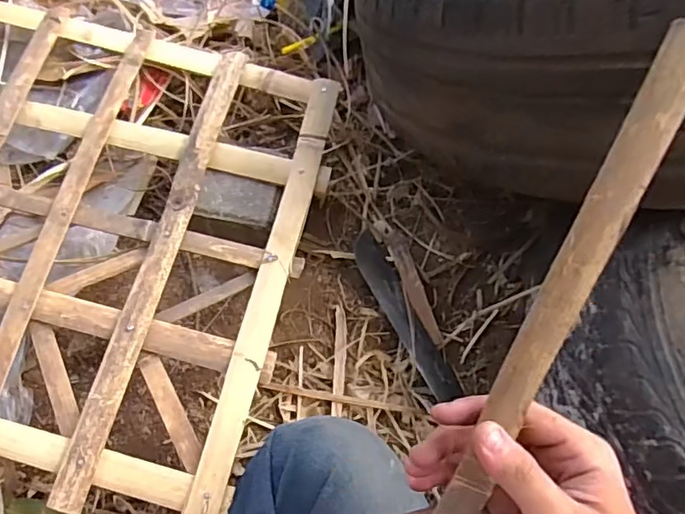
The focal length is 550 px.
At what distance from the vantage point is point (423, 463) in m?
0.278

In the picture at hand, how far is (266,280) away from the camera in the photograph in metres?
0.541

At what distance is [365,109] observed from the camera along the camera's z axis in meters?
0.748

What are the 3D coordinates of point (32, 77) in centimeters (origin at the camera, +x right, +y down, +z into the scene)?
(-37.4, -21.6, 64.2)

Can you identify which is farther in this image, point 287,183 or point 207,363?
point 287,183

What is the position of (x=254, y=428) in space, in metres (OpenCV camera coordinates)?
(-0.092, 0.179, 0.551)

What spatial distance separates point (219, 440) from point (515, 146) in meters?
0.342

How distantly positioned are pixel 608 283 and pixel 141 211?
1.575 feet

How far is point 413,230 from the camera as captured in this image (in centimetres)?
67.4

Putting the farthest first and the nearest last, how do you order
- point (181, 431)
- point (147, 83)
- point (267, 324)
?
point (147, 83), point (267, 324), point (181, 431)

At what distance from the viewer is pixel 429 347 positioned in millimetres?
604

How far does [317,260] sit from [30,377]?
0.344 metres

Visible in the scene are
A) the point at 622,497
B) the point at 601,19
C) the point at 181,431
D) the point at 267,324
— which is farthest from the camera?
the point at 267,324

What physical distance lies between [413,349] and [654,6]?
0.340 m

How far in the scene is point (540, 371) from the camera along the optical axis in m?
0.262

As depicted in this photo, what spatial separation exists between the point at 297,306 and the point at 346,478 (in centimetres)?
23.5

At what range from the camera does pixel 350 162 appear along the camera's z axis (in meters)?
0.698

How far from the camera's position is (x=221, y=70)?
2.161ft

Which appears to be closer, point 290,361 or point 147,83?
point 290,361

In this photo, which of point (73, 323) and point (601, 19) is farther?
point (73, 323)

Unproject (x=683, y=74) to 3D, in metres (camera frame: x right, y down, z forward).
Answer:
(0.125, -0.066, 0.243)

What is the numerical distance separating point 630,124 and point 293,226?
1.191 feet

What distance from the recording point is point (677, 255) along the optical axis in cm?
46.6
